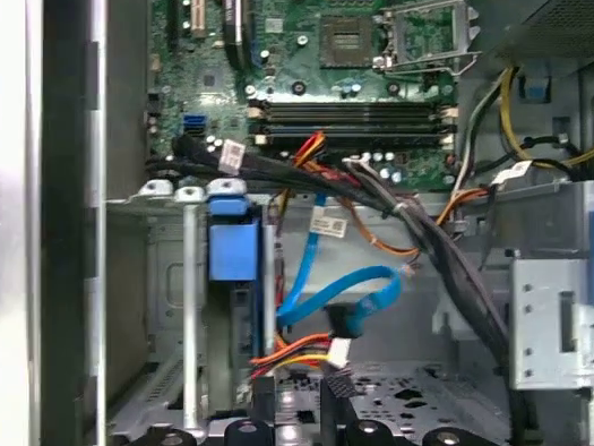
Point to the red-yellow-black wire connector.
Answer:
(333,354)

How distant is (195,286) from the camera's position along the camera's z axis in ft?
0.706

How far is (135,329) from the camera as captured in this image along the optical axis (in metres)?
0.315

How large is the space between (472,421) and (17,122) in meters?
0.405

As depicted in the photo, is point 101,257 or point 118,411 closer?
point 101,257

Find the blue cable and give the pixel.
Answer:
[337,288]

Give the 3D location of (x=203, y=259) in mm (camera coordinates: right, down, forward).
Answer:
(-46, 18, 219)

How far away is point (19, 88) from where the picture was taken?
1.195 ft

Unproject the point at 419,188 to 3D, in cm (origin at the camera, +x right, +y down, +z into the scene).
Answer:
(9.7, -2.8, 36.5)

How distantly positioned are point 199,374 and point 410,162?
0.770 feet

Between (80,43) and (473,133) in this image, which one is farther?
(473,133)

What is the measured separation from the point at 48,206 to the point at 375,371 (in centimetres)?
27.8

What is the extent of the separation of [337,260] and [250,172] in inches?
4.97

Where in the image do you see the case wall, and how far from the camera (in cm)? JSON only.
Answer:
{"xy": [71, 233], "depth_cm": 19.2}

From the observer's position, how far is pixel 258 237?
22.1cm

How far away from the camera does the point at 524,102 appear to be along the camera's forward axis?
38.0cm

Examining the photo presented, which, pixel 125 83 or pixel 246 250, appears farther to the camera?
pixel 125 83

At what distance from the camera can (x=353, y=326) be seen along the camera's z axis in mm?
223

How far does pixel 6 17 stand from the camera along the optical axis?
364 mm

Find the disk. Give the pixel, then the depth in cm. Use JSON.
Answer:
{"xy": [231, 248], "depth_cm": 21.3}

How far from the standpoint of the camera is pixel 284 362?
0.717 ft
